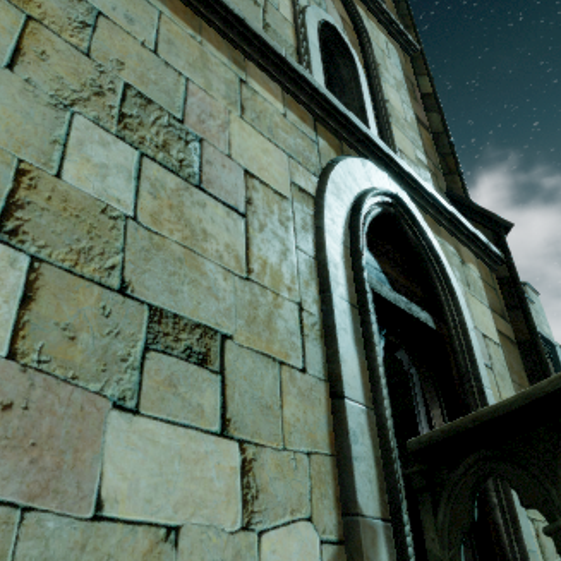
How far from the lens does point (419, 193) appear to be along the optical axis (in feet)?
20.2

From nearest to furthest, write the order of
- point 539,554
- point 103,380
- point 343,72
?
1. point 103,380
2. point 539,554
3. point 343,72

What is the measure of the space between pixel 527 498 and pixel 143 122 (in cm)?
290

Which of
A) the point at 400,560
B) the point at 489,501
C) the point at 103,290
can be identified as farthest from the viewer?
the point at 489,501

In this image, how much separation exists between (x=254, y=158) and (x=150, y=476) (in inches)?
93.3

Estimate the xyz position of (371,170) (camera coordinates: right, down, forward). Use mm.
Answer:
(867, -1074, 5390)

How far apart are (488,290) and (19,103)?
19.4 feet

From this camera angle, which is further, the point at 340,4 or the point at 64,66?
the point at 340,4

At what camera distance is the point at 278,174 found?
4.06 m

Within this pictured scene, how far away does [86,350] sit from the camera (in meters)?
2.23

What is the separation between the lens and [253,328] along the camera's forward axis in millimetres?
3126

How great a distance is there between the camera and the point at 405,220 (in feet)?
18.3

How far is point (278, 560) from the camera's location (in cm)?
261

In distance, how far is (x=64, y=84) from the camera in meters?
2.71

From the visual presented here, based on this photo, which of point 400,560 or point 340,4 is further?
point 340,4

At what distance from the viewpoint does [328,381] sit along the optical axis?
350 centimetres

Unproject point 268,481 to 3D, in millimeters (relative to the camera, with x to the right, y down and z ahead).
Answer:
(-68, 992, 2753)

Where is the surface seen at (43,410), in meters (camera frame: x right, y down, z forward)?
(-0.88, 0.48, 1.99)

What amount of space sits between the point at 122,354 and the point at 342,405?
1571mm

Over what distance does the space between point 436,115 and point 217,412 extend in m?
7.75

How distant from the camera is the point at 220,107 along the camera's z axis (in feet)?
12.5

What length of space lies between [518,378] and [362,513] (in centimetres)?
402

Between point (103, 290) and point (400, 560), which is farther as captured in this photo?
point (400, 560)
